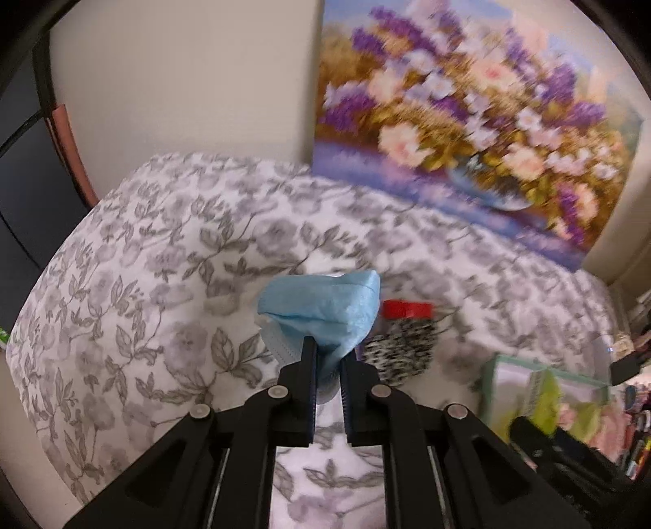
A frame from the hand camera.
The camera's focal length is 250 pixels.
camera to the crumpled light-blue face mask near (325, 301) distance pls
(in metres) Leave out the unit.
0.12
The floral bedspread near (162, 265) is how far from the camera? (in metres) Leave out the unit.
0.30
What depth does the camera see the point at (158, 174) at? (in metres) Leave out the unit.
0.45
